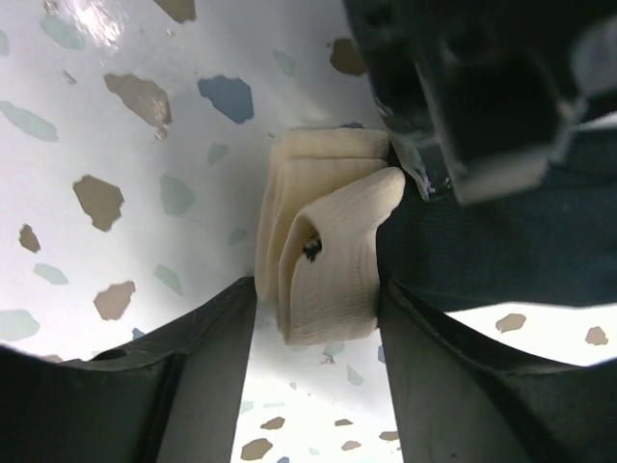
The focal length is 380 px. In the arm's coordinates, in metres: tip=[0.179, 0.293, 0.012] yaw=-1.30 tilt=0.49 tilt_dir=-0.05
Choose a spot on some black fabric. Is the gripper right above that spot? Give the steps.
Black fabric: at (541, 245)
Going straight down, the gripper lands at: (312, 283)
Offset right in the picture: about 0.095 m
Offset up in the picture: about 0.011 m
Picture right, in the arm's axes = (cos(yaw), sin(yaw)) = (cos(-1.30), sin(-1.30)) = (0.267, -0.964)
Picture up, in the arm's axes = (-sin(yaw), cos(yaw)) = (0.964, 0.267)
Move = offset right * picture right + offset up * picture up = 0.095 * (0.267, -0.964) + 0.011 * (0.964, 0.267) = (0.036, -0.089) m
Goal = tip + move = (0.179, 0.293) + (0.036, -0.089) = (0.215, 0.204) m
Distance to move = sqrt(0.036^2 + (-0.089)^2) = 0.096 m
Lined up (within 0.02 m)? 0.096 >= 0.02, so no
